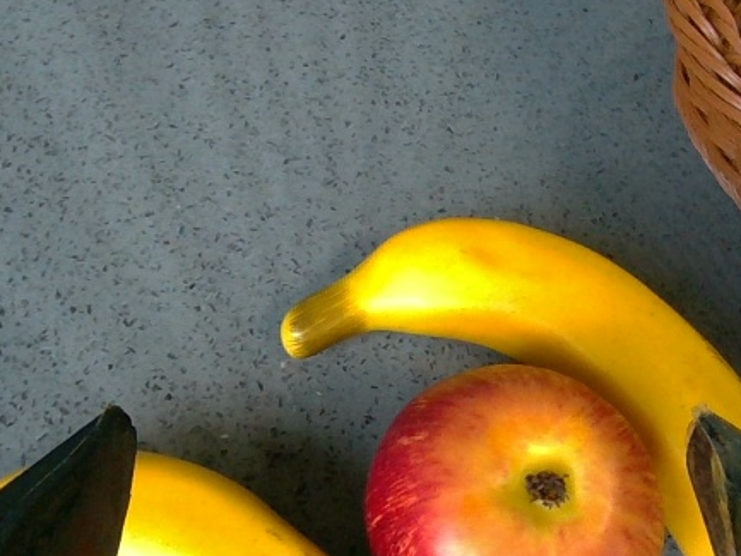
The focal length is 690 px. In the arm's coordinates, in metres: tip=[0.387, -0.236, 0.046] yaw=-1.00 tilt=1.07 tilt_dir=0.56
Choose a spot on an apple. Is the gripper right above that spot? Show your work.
Apple: pixel (512, 505)
Where the gripper would land: (363, 544)
Gap right in the image ≈ 0.031 m
Gap up in the image ≈ 0.002 m
Image right, in the arm's axes = (cos(yaw), sin(yaw)) = (cos(-1.00), sin(-1.00)) = (0.540, -0.841)
Image up, in the arm's axes = (-sin(yaw), cos(yaw)) = (0.841, 0.540)
Move = gap right · image right + gap up · image up = 0.031 · (0.540, -0.841) + 0.002 · (0.841, 0.540) = (0.018, -0.025) m
Target = tip + move = (0.387, -0.236) + (0.018, -0.025) = (0.405, -0.261) m
Distance to move = √(0.018² + (-0.025)²) = 0.031 m
Lined up (within 0.02 m)? 0.031 ≥ 0.02, so no
